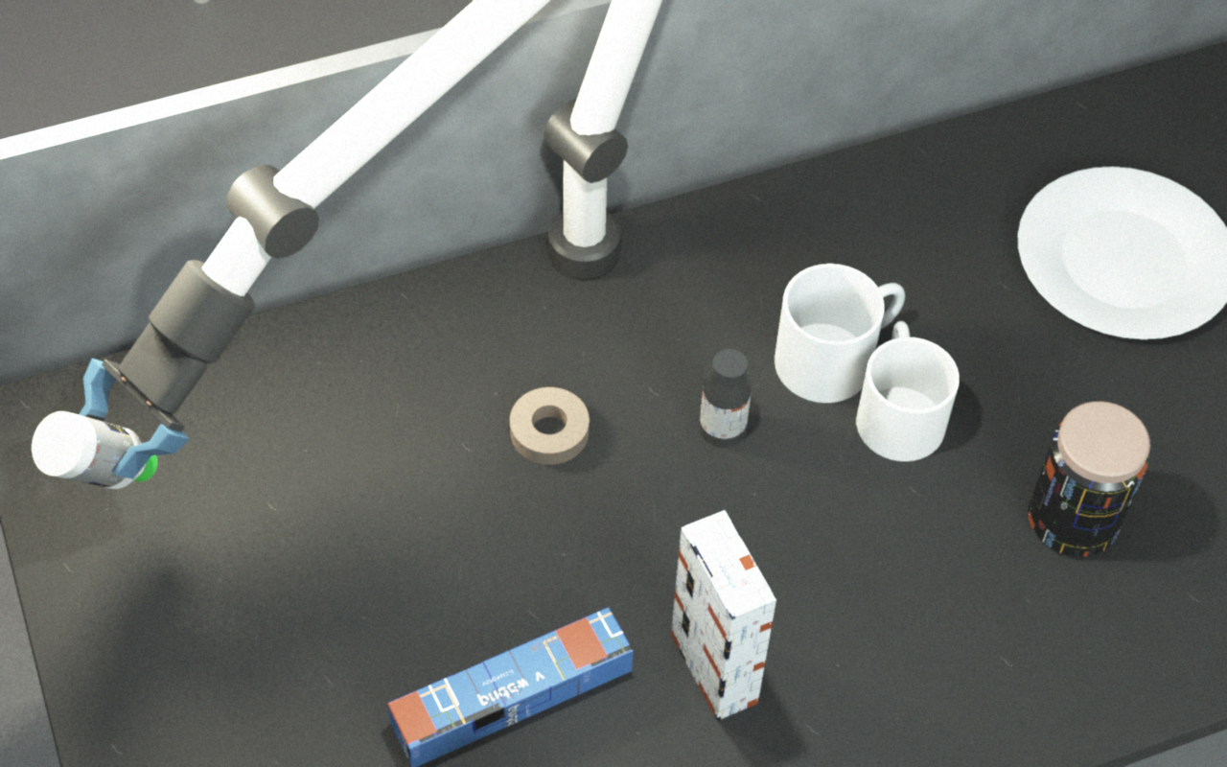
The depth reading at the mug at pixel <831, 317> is 1.93 metres.
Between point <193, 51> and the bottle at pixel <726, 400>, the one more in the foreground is the bottle at pixel <726, 400>.
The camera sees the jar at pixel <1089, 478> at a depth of 1.71 metres.
